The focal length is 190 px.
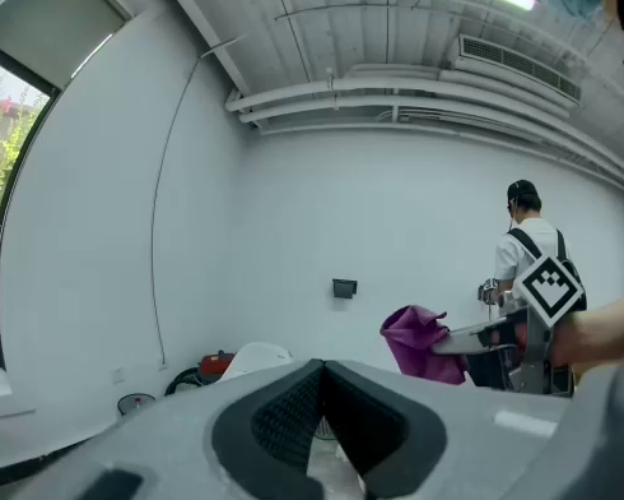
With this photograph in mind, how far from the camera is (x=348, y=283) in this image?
1.325 m

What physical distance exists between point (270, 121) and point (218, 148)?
28.71 inches

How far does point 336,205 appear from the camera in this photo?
1.568 meters

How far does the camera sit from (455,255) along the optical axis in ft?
4.130

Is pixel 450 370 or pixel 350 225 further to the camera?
pixel 350 225

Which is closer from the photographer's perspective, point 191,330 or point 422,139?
point 191,330

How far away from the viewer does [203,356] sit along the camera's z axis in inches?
53.87

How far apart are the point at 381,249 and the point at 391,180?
0.603m

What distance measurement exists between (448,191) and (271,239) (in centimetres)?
155.6

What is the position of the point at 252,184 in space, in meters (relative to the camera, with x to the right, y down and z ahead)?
(-0.580, -0.648, 1.824)

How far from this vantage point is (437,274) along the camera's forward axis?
49.92 inches

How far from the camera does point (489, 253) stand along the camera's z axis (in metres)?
1.187

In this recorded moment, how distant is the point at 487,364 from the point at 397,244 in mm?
1312

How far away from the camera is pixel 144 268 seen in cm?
96.3

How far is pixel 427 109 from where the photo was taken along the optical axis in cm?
134.2

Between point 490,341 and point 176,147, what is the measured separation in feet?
5.608

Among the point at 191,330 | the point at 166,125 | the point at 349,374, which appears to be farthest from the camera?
the point at 191,330

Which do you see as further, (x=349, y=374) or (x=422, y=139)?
(x=422, y=139)

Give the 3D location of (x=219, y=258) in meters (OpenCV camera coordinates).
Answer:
(-0.828, 0.065, 1.642)

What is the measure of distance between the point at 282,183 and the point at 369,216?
2.803 feet

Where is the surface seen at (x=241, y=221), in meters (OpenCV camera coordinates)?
(-0.666, -0.276, 1.769)

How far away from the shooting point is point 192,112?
1.191 m

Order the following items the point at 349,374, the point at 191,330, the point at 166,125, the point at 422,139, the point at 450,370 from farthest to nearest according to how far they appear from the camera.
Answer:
the point at 422,139 > the point at 191,330 > the point at 166,125 > the point at 450,370 > the point at 349,374
